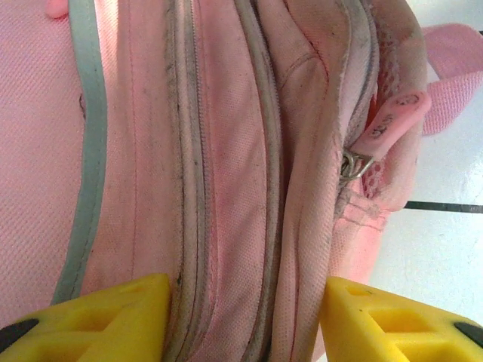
Question: Estimate the sideways and vertical offset of the backpack at (223, 146) from the gripper's line of sight.
Options: left by 0.3in / down by 1.4in | left by 0.3in / up by 1.4in
Answer: left by 0.3in / up by 1.4in

Question: Which way is the grey-blue strip at (83, 20) from the fingertips, left or right, and how far?
Options: right by 2.9in | left by 2.9in
Answer: left by 2.9in

Question: Distance of the zip slider at (406, 108) from the lens?
Options: 6.8in | 3.7in | 2.0in
Answer: 3.7in

Question: Is the grey-blue strip at (83, 20) beyond where the jaws end up after a 6.9in advance along their pointing direction?
Options: No | Yes
Answer: No

Question: Is the gripper's aim off the zip slider at (406, 108) by no more than 2in?
Options: No | Yes
Answer: No

Question: What's the tool-frame vertical offset between the gripper's line and the grey-blue strip at (83, 20)?
Options: up by 3.1in | down by 3.1in
Answer: up by 3.1in

